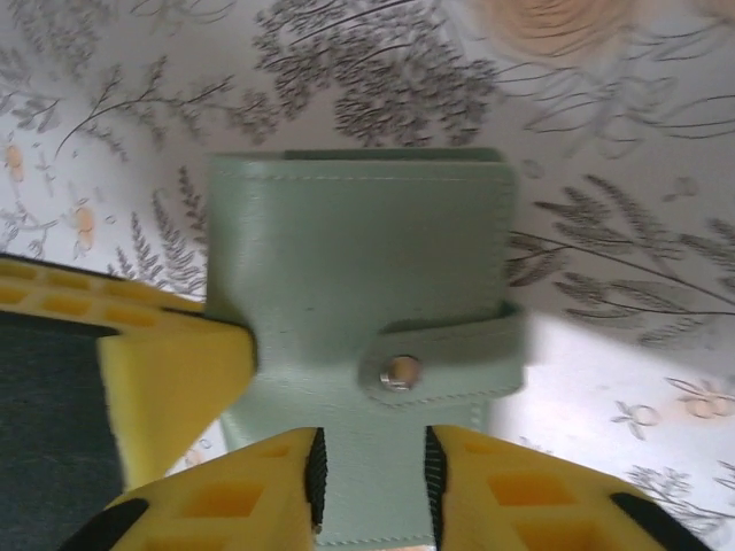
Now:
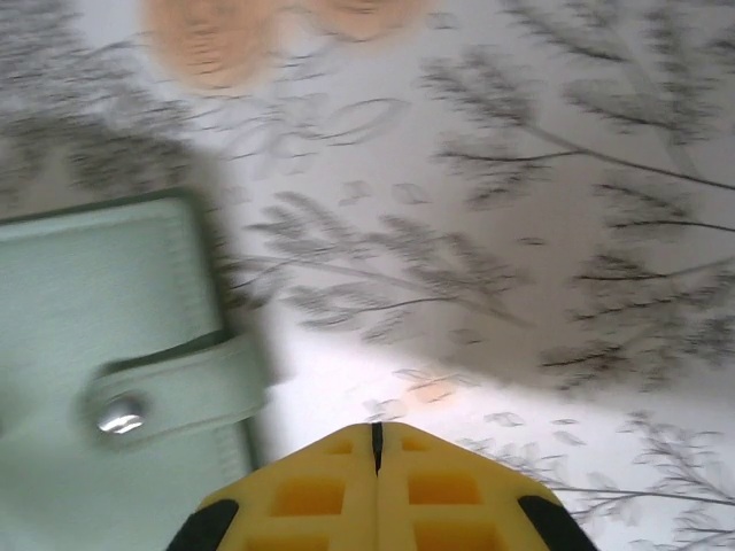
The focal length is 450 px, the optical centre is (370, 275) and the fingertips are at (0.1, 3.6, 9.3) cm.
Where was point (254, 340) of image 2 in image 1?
[521, 320]
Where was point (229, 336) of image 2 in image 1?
[506, 313]
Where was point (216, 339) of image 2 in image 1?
[495, 313]
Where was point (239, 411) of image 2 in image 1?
[499, 389]
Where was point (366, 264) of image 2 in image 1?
[667, 266]
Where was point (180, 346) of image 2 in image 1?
[465, 315]
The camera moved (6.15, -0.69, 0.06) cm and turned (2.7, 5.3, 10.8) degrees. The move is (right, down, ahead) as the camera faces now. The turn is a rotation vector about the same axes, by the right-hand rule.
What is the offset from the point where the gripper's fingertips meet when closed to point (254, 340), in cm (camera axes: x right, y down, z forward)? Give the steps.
Match in image 1: (521, 320)
Lens distortion: small
Without the rotation = (521, 320) rotated by (-2.7, -5.3, -10.8) degrees = (484, 315)
Shift in x = 484 − 254 = 230 px
Pixels from centre = 484 − 370 = 114 px
Depth = (focal length × move right − pixels from centre × move ahead) ÷ shift = (450 × 6.15 − 114 × 0.06) ÷ 230 = (2767.5 − 6.84) ÷ 230 = 2760.66 ÷ 230 = 12.0 cm
Right of the camera = (x − centre x) × depth ÷ focal length = (254 − 370) × 12.0 ÷ 450 = -3.1 cm
Down from the camera = (y − centre y) × depth ÷ focal length = (340 − 275) × 12.0 ÷ 450 = 1.7 cm
Offset = (right, down, depth) − fingertips = (-3.1, 1.7, 12.0) − (0.1, 3.6, 9.3) = (-3.2, -1.9, 2.7) cm
Would closing now pinch that exact spot? no
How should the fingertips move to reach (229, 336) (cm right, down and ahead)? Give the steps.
Match in image 1: (506, 313)
Lens distortion: small
Without the rotation = (506, 313) rotated by (-2.7, -5.3, -10.8) degrees = (469, 311)
Shift in x = 469 − 229 = 240 px
Pixels from centre = 469 − 370 = 99 px
Depth = (focal length × move right − pixels from centre × move ahead) ÷ shift = (450 × 6.15 − 99 × 0.06) ÷ 240 = (2767.5 − 5.94) ÷ 240 = 2761.56 ÷ 240 = 11.5 cm
Right of the camera = (x − centre x) × depth ÷ focal length = (229 − 370) × 11.5 ÷ 450 = -3.6 cm
Down from the camera = (y − centre y) × depth ÷ focal length = (336 − 275) × 11.5 ÷ 450 = 1.6 cm
Offset = (right, down, depth) − fingertips = (-3.6, 1.6, 11.5) − (0.1, 3.6, 9.3) = (-3.7, -2.0, 2.2) cm
Would closing now pinch that exact spot? no
